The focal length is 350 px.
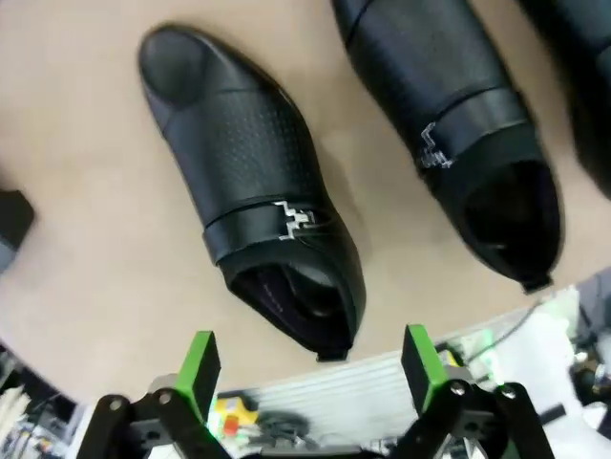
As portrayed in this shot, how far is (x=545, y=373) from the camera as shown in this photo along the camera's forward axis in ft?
1.479

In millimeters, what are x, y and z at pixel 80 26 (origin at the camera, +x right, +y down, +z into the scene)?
(-187, -173, 206)

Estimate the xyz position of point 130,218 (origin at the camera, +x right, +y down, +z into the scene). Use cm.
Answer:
(-17.6, -1.7, 31.8)

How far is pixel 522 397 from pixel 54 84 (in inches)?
15.03

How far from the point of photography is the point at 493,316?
0.356 metres

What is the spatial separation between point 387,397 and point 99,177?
2.379 feet

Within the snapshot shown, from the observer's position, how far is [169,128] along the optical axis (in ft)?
0.711

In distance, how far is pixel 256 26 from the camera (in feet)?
0.688

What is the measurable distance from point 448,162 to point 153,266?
31.3 centimetres

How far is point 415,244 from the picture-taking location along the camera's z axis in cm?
30.5

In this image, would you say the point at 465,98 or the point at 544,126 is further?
the point at 544,126

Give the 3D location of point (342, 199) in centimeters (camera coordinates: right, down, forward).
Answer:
(3.0, -3.0, 28.6)

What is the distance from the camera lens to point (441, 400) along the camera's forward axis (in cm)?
9.4

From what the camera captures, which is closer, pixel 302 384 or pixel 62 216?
pixel 62 216

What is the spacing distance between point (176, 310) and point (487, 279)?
0.354 m

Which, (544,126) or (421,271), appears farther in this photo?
(421,271)

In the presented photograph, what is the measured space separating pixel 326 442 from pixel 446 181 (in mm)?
991

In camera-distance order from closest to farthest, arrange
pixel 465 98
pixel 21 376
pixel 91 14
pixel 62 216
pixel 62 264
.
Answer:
1. pixel 465 98
2. pixel 91 14
3. pixel 62 216
4. pixel 62 264
5. pixel 21 376

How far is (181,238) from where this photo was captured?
1.070ft

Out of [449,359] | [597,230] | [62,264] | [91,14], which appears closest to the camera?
[91,14]

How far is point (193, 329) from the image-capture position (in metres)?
0.413

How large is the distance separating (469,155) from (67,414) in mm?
3813

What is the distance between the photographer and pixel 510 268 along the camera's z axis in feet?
0.673
